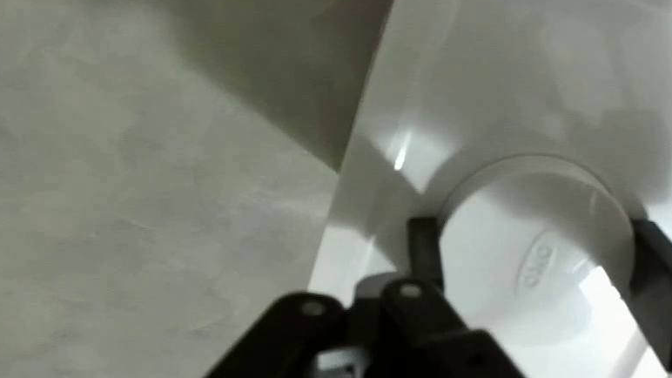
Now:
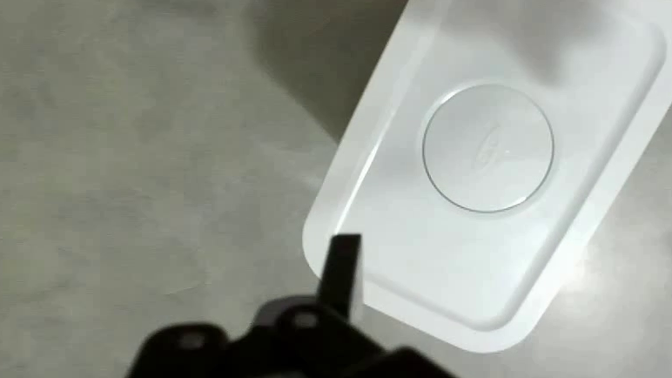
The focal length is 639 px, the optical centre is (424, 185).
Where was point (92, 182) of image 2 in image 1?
[77, 221]
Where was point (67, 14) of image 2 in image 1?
[0, 21]
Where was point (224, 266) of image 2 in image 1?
[251, 293]
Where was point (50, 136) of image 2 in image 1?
[12, 174]
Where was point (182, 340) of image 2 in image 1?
on the gripper
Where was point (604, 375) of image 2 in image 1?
out of view
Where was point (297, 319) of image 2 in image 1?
on the gripper
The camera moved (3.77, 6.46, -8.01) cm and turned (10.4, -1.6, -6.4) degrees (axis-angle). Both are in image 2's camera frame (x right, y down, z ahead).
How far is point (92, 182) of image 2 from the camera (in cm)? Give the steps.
In image 1: (77, 221)
Lens distortion: small
With the camera's turn undone = (77, 221) rotated by (-10.4, 1.6, 6.4) degrees = (84, 299)
Disparity in y = 299 − 182 = 117 px
Pixels from centre = 299 − 185 = 114 px
Depth = (focal length × move down − pixels from centre × move ahead) ÷ disparity = (639 × 6.46 − 114 × (-8.01)) ÷ 117 = (4127.94 − (-913.14)) ÷ 117 = 5041.08 ÷ 117 = 43.1 cm
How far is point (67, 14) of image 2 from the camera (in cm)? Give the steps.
In image 1: (0, 21)
Lens distortion: small
With the camera's turn undone = (0, 21) rotated by (-10.4, 1.6, 6.4) degrees = (53, 99)
Disparity in y = 99 − 14 = 85 px
Pixels from centre = 99 − 185 = -86 px
Depth = (focal length × move down − pixels from centre × move ahead) ÷ disparity = (639 × 6.46 − (-86) × (-8.01)) ÷ 85 = (4127.94 − 688.86) ÷ 85 = 3439.08 ÷ 85 = 40.5 cm
